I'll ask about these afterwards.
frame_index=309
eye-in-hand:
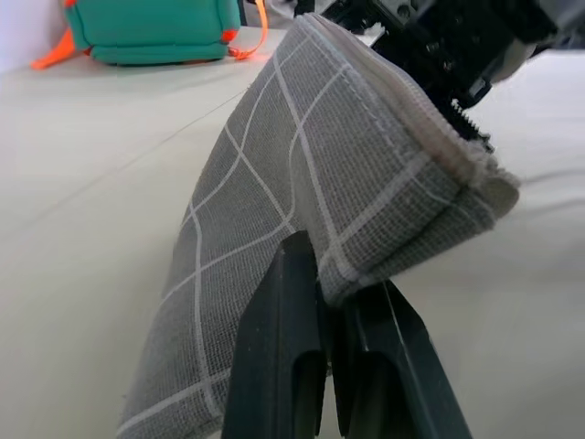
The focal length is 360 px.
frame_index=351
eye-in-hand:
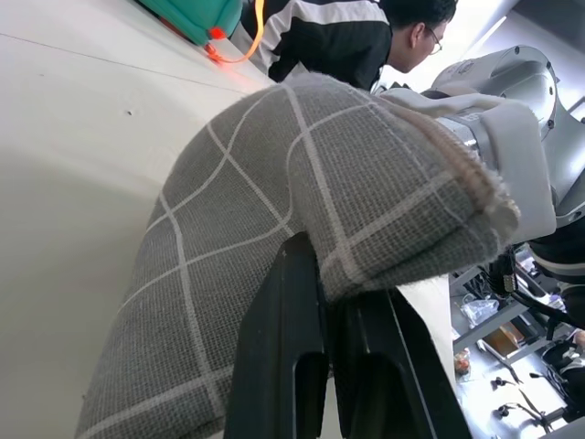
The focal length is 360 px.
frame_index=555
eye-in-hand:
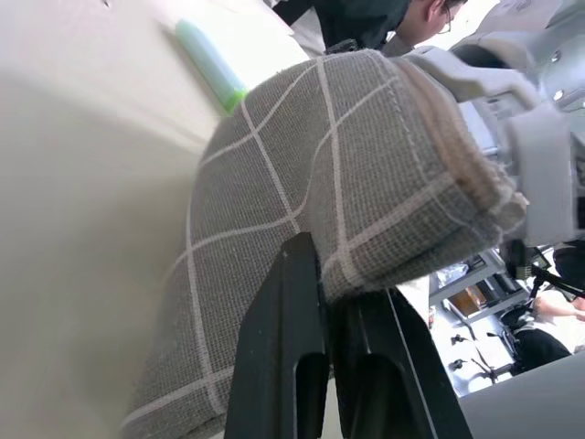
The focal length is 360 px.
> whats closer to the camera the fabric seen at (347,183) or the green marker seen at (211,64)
fabric
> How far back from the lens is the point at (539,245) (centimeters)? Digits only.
10.9
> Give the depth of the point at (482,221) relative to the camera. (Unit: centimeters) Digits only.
6.0
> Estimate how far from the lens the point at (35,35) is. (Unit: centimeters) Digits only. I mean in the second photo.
26.4
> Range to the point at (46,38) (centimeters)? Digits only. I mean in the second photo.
27.2
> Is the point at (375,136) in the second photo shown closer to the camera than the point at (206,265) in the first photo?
Yes.
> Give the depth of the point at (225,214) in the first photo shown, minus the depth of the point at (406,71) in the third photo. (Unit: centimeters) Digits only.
4.9
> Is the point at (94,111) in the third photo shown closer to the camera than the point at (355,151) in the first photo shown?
No.
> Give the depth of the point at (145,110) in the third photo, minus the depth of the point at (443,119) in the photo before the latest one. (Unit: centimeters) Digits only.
8.0
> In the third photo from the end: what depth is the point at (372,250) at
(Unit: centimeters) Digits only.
6.2
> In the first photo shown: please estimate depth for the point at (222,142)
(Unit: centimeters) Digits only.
16.1
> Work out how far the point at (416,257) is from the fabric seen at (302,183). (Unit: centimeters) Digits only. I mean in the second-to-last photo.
3.5
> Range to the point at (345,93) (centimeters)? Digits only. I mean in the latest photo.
9.6
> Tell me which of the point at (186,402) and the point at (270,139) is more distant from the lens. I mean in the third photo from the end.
point at (270,139)
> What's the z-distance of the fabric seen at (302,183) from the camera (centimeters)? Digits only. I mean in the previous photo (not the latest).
8.9
